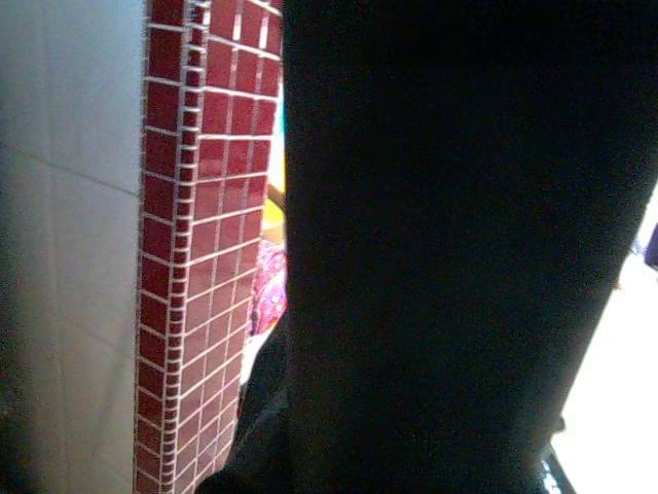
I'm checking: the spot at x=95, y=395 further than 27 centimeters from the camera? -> yes
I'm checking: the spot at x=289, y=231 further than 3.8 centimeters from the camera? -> yes
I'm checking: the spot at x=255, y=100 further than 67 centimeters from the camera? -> no
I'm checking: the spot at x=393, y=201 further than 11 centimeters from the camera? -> no
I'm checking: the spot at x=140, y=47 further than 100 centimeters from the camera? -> no
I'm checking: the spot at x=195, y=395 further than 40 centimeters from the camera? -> yes
